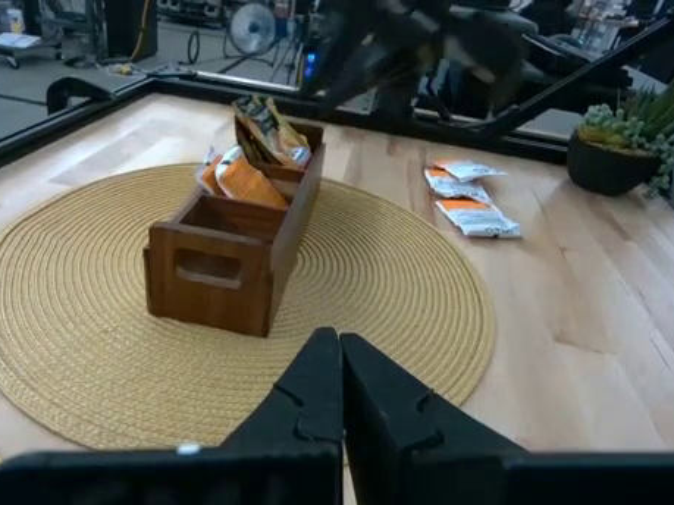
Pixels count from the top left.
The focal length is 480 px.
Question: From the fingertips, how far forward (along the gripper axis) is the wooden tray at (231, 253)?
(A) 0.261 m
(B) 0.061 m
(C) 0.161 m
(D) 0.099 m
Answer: C

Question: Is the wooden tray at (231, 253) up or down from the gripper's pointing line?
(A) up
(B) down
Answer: B

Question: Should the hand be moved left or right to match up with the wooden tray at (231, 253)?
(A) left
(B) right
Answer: A

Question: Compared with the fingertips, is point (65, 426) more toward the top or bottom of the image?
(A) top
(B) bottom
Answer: B

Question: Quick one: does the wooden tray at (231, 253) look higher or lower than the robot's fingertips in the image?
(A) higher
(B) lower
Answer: A

